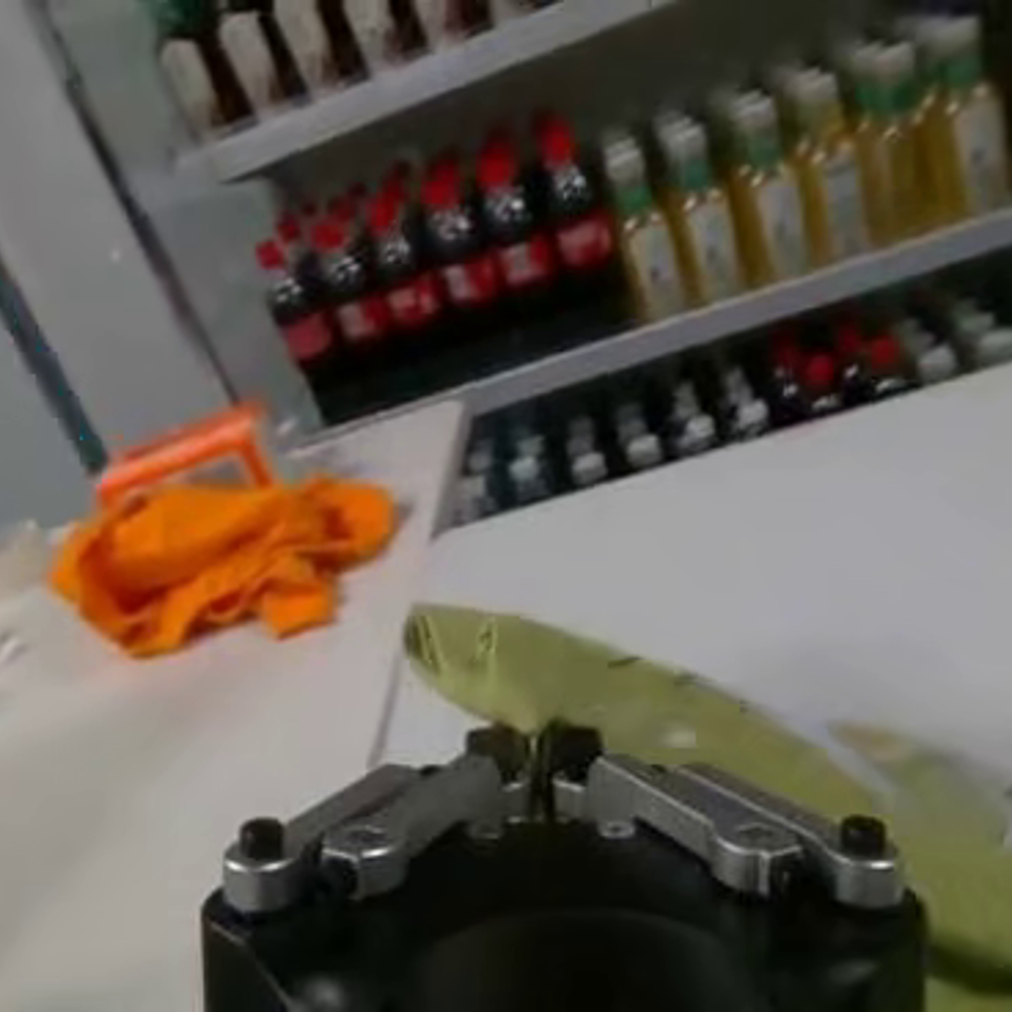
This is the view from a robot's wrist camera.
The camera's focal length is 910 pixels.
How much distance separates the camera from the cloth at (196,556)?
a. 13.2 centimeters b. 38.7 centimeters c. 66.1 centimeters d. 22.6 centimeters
c

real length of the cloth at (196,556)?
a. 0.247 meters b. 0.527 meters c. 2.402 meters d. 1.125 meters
a

